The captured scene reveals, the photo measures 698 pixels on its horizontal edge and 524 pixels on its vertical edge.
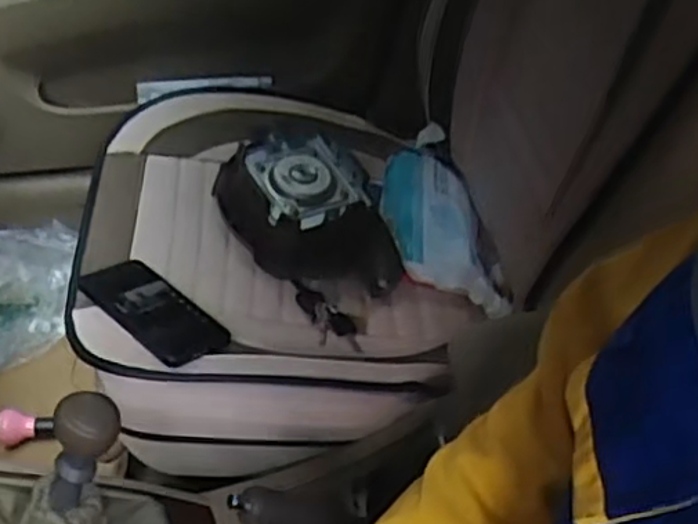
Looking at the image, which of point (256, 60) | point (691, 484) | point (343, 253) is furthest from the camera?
point (256, 60)

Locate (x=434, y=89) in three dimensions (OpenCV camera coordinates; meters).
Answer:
(0.101, -0.207, 1.049)

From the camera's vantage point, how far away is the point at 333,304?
35.71 inches

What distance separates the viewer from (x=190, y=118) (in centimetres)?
106.4

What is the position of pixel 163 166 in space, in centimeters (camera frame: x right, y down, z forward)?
(-22.7, -11.7, 103.4)

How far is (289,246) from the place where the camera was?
92.2 cm

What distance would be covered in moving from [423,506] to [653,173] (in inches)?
12.88

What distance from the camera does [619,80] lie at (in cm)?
67.0

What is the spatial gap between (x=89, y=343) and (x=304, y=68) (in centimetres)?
57.8

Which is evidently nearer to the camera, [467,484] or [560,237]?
[467,484]

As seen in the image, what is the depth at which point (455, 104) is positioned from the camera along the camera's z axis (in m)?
1.047

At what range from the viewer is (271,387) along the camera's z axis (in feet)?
2.527

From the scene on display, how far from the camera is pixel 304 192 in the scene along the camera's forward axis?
935mm

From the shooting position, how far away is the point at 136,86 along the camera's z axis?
1.180 metres

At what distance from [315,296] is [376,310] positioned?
2.74 inches

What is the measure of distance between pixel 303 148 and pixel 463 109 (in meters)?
0.209

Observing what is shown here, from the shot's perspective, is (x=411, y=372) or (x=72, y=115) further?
(x=72, y=115)

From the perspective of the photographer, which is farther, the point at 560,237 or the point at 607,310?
the point at 560,237

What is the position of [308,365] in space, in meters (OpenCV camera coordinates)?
(-0.038, 0.099, 0.802)

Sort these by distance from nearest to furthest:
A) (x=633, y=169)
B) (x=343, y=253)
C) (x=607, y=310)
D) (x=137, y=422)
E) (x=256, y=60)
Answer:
(x=607, y=310)
(x=633, y=169)
(x=137, y=422)
(x=343, y=253)
(x=256, y=60)

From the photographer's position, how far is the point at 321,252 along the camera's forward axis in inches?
36.88

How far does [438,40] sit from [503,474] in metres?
0.669

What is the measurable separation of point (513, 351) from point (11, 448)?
69.2 centimetres
